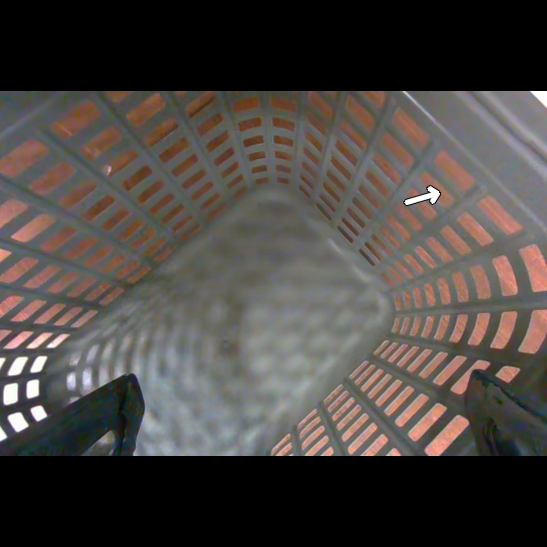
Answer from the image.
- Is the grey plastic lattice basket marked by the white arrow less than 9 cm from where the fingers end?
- No
